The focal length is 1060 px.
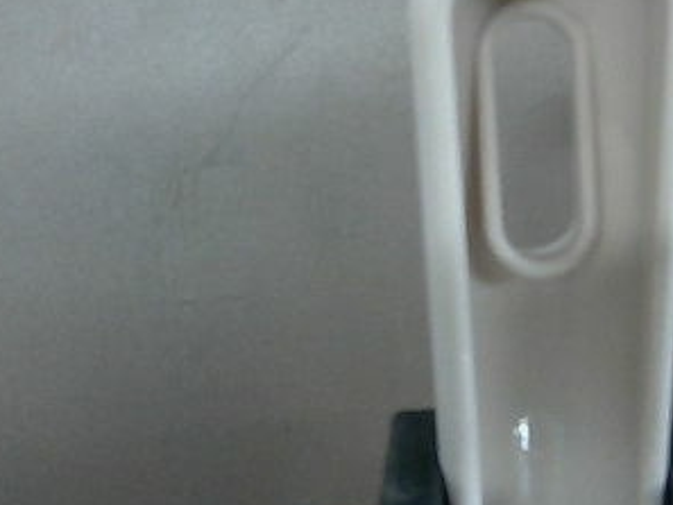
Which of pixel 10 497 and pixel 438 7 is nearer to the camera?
pixel 438 7

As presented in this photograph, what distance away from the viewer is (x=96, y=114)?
0.236 m

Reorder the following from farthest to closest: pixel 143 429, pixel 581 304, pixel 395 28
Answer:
pixel 143 429
pixel 395 28
pixel 581 304

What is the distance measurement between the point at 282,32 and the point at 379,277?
0.056m

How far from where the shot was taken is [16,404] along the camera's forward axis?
0.248 meters

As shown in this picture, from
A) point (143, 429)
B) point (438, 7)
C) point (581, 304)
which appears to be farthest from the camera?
point (143, 429)

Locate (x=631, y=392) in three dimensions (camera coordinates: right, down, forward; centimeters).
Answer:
(4.0, 1.9, 14.3)

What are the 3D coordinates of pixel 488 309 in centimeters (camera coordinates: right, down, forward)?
(2.1, 0.8, 14.4)

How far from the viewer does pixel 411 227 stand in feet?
0.744

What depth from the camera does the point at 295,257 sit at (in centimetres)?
23.2

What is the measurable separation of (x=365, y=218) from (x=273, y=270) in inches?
0.92

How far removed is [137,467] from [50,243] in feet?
0.174

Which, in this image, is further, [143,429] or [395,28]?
[143,429]

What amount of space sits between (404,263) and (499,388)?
0.081 metres

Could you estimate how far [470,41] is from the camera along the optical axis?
0.402 feet

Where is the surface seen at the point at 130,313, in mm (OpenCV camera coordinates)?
(-44, 13, 240)

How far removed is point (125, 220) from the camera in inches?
9.36

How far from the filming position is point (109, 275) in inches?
9.45

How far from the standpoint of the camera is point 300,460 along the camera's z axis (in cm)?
23.8

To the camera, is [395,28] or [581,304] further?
[395,28]

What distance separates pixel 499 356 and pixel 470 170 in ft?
0.094

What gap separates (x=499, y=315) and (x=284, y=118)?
0.098m

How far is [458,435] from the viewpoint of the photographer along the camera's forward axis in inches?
5.44
